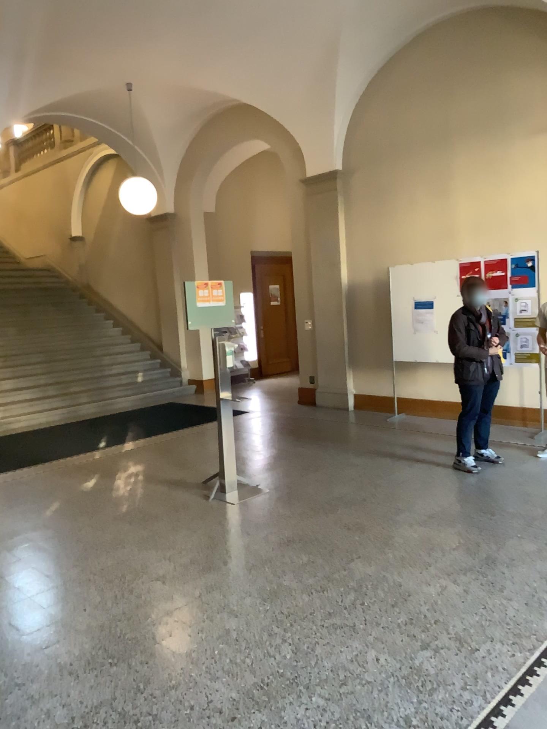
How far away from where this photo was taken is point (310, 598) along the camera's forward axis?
3.25m

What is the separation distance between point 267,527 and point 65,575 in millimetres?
1362

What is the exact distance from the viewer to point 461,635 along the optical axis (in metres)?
2.82

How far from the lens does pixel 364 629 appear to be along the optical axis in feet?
9.57

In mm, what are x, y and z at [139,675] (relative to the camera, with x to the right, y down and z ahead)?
(-581, 1396, 2668)

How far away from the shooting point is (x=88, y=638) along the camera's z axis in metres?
2.98

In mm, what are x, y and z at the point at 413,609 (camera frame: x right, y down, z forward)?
(710, 1276, 3070)

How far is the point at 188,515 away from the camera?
4.61 metres

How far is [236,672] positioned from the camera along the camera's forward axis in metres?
2.65

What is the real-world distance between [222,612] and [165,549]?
37.5 inches

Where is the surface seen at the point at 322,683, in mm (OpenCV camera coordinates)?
(207, 1364, 2539)

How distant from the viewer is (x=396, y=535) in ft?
13.1

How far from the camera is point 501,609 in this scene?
119 inches

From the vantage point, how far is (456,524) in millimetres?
4121
